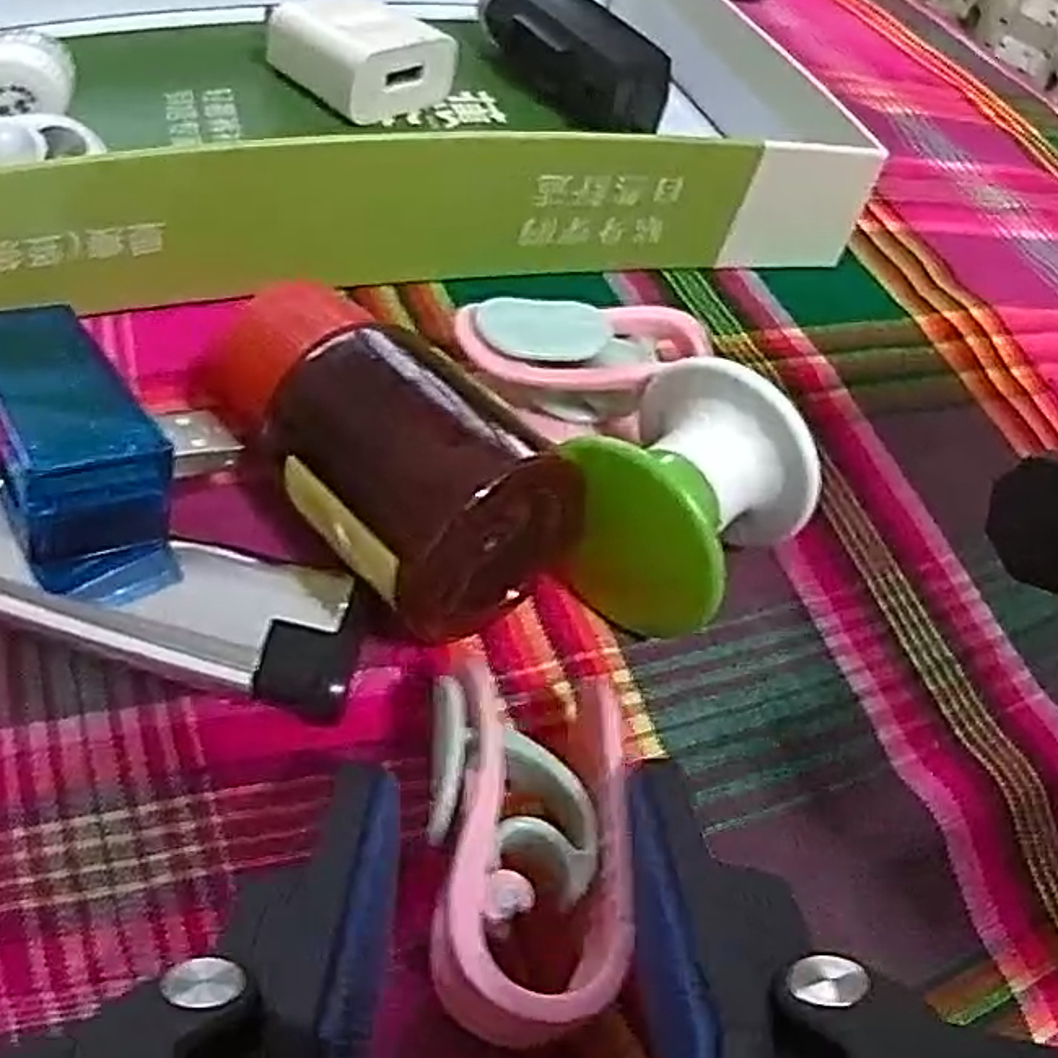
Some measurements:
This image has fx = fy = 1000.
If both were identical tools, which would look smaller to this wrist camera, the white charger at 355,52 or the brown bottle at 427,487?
The white charger.
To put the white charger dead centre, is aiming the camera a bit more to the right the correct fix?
No.
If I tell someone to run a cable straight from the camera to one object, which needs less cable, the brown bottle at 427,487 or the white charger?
The brown bottle.
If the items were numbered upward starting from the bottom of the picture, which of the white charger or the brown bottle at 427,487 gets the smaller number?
The brown bottle.
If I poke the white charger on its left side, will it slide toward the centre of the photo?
Yes.
